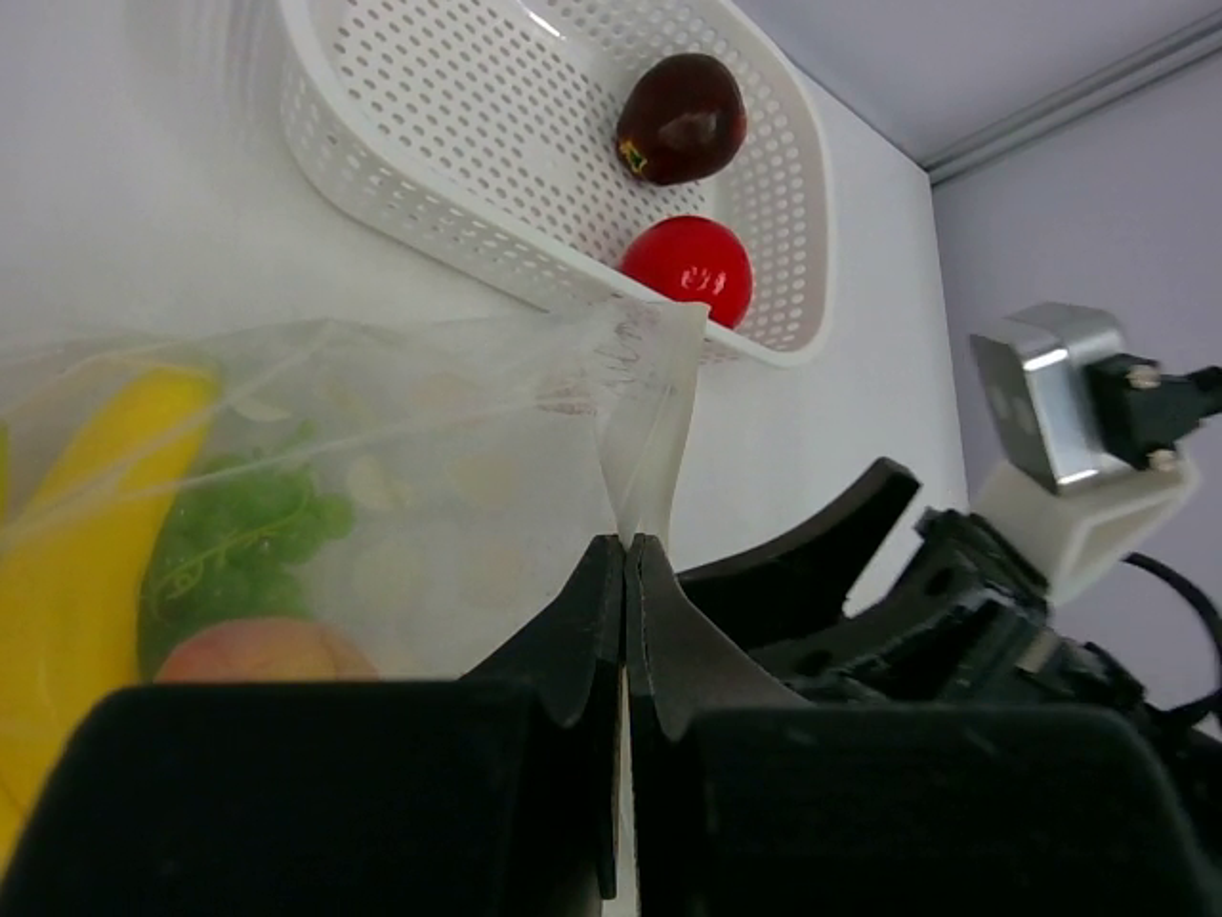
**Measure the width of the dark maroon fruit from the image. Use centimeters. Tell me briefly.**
About 8.0 cm, judging by the image.

